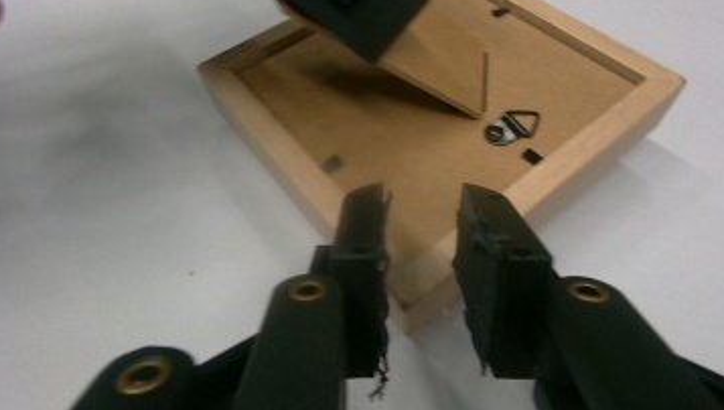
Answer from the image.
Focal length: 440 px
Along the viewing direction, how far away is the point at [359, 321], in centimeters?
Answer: 7.2 centimeters
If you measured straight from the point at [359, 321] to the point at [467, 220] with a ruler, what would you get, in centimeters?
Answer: 3.1 centimeters
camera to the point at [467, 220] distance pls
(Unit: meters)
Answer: 0.088 meters
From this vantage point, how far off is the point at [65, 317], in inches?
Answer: 5.4 inches
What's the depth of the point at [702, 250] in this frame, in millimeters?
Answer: 144 millimeters
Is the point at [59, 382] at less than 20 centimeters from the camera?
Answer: yep
